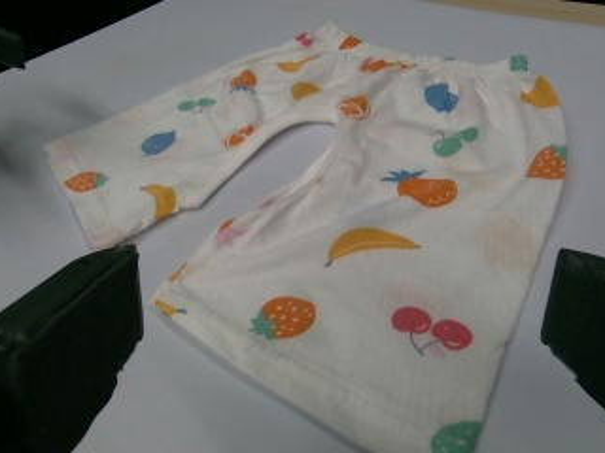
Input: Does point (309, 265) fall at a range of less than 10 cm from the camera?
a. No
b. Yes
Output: a.
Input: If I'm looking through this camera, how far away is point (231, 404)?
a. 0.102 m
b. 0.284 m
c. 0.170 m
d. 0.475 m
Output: c.
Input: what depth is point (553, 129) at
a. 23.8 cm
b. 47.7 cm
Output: a.
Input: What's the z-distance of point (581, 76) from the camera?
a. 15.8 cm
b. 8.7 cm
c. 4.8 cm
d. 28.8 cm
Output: d.
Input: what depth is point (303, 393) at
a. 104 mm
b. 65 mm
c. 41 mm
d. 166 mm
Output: d.
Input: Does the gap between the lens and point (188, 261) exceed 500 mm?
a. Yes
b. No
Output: b.
